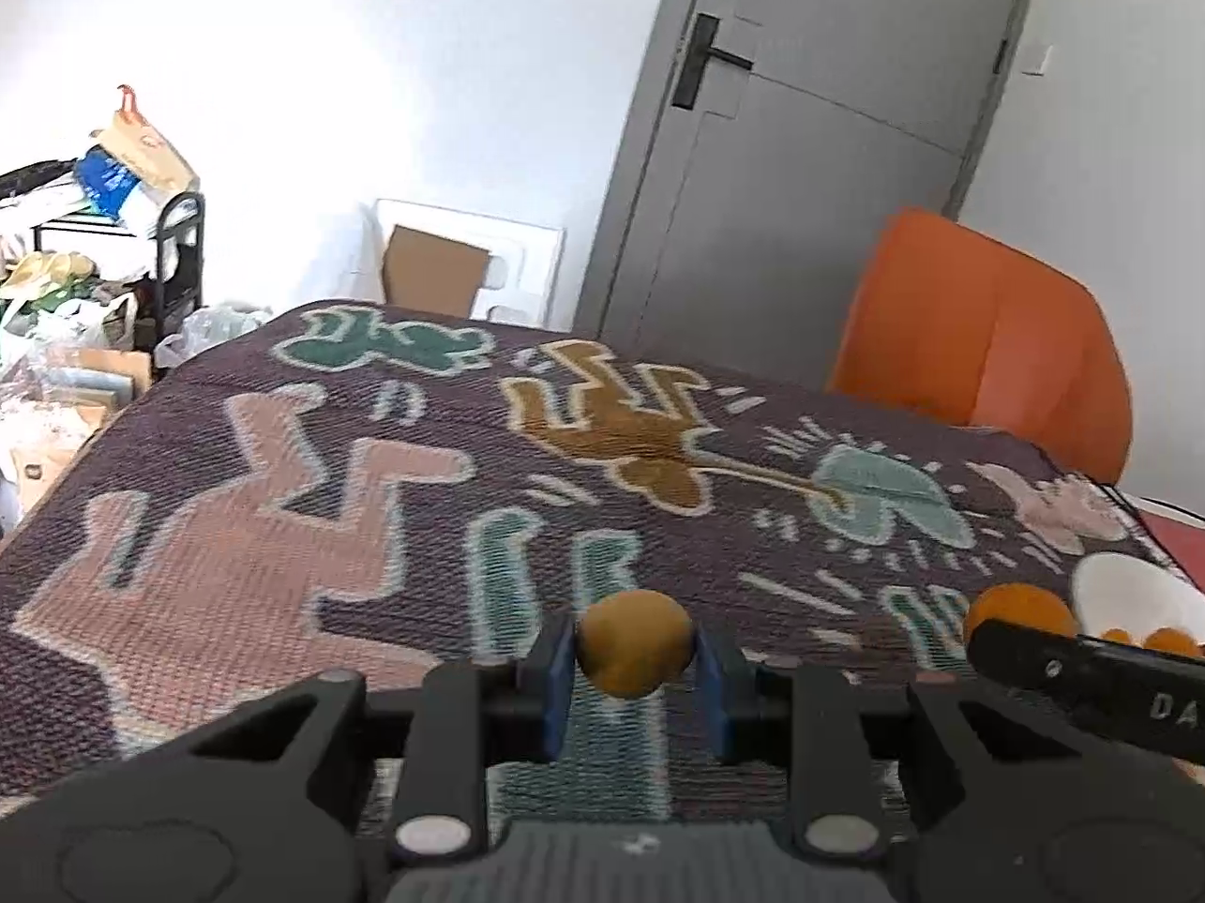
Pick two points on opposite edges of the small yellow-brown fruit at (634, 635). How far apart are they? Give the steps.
True size: about 2.2 cm
Edge pixels: (634, 591), (634, 698)
Size in the image = 698 - 591 = 107 px
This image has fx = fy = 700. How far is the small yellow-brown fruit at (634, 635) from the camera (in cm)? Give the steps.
Distance = focal length * true size / size in the image = 700 * 2.2 / 107 = 14.4 cm
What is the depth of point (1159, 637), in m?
0.293
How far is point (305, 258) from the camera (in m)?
1.360
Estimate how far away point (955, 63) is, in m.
1.414
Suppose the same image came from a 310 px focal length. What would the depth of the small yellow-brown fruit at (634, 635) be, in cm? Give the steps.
Distance = focal length * true size / size in the image = 310 * 2.2 / 107 = 6.4 cm
